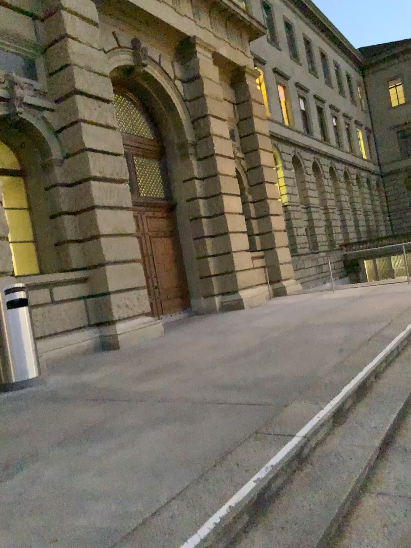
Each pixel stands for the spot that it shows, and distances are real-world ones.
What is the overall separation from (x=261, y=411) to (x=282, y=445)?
2.16 feet

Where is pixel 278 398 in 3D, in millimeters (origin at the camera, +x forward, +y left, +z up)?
(3410, -552, -974)

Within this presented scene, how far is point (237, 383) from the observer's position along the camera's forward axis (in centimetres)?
404

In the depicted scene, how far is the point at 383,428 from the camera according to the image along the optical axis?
2941mm

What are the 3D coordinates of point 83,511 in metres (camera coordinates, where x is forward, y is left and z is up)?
(2.14, 0.57, -1.14)

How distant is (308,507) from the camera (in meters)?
2.13

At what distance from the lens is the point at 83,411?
12.9ft

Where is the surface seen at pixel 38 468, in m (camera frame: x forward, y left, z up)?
(2.74, 1.00, -1.21)

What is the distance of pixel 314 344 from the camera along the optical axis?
491 centimetres

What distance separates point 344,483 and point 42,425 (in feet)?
8.01

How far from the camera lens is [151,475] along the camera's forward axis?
2.41 m

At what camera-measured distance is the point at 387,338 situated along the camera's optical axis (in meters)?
4.75

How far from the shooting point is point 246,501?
6.73ft

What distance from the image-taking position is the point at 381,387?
3697mm
